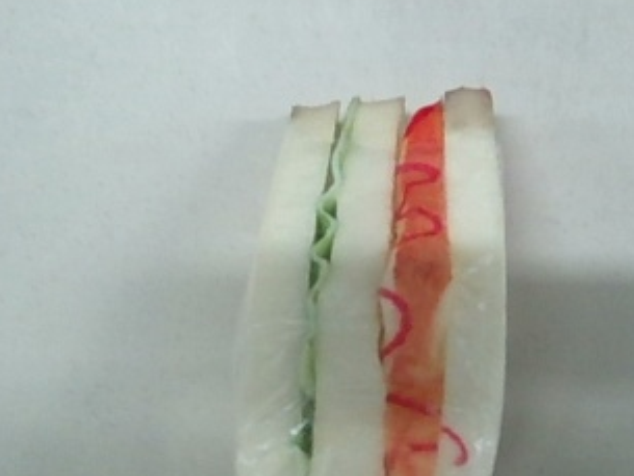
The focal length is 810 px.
What's the depth of point 262,30 in this frame?
Maybe 0.211 m.
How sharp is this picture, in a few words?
Slightly blurry and soft
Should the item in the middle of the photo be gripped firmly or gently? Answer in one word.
Gently
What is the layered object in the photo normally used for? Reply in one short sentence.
It is normally eaten as a snack or light meal.
How long would a straight line from point 541,169 to the wrapped sandwich located at 383,387 be?
That's roughly 0.097 m.
Which one is closer up, point 541,169 or point 373,460?
That would be point 373,460.
Let me know the depth of the wrapped sandwich located at 383,387.
It's 0.134 m away.
